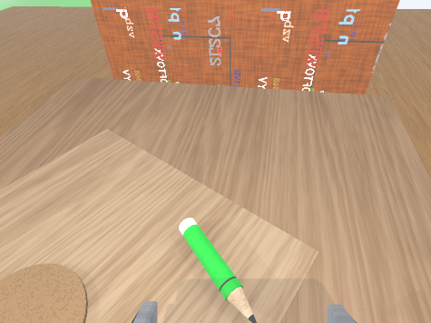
Depth ordering question: the marker at (216, 268) in front of the spot at pixel (209, 102) relative to the camera?
A) Yes B) No
Answer:
A)
Quick one: depth of the coaster at (34, 301)?
A) 48 centimeters B) 31 centimeters C) 74 centimeters D) 20 centimeters
Answer:
D)
Need depth of the spot at pixel (302, 274) from the camera.
A) 11 centimeters B) 22 centimeters
Answer:
B)
If I'm looking through this camera, how far away is the spot at pixel (391, 202)?
A) 27 centimeters B) 12 centimeters C) 18 centimeters D) 8 centimeters
Answer:
A)
How long would a straight line from the marker at (216, 268) to the coaster at (34, 301) be?
A) 9 centimeters B) 14 centimeters C) 22 centimeters
Answer:
B)
Estimate the camera's range to the spot at pixel (298, 8).
A) 76 centimeters B) 29 centimeters C) 47 centimeters
Answer:
C)
Where along the depth axis is the spot at pixel (170, 62), counting from the camera?
A) 58 centimeters B) 95 centimeters
Answer:
A)
